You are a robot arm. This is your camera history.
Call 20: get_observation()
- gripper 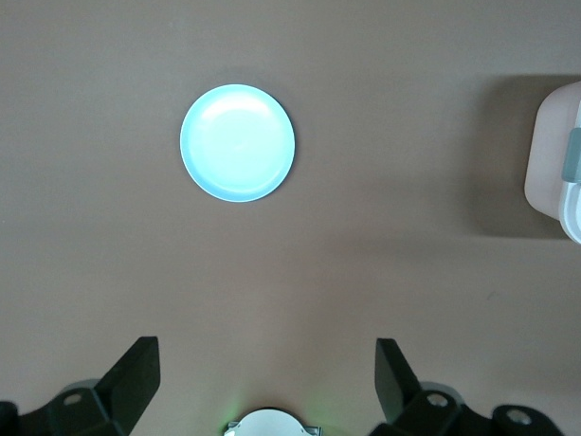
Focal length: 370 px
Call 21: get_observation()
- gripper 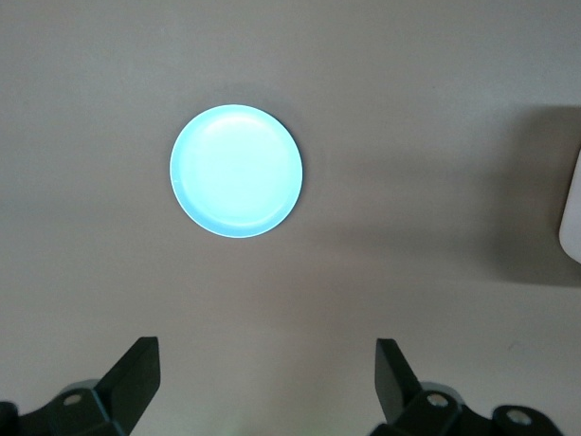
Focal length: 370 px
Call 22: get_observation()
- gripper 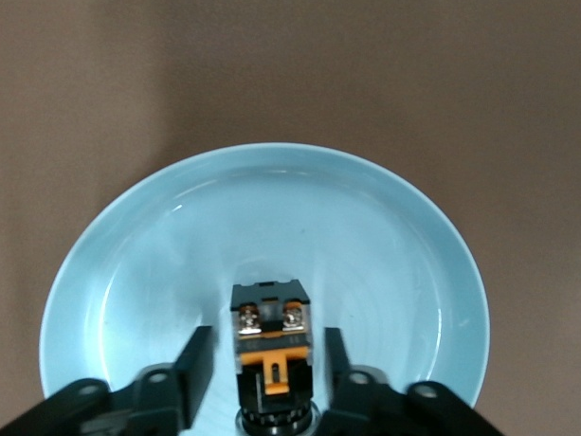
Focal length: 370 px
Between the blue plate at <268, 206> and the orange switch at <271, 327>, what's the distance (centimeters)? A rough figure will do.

approximately 5 cm

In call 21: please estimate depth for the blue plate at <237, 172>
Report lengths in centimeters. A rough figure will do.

approximately 52 cm

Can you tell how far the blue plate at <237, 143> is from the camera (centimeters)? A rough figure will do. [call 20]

approximately 60 cm

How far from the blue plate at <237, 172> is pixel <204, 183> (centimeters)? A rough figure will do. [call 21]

approximately 5 cm

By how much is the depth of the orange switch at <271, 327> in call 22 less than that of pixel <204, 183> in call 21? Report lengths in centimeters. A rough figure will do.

40 cm

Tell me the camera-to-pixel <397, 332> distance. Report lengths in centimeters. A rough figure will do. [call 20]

approximately 67 cm

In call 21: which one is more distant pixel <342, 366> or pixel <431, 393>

pixel <342, 366>

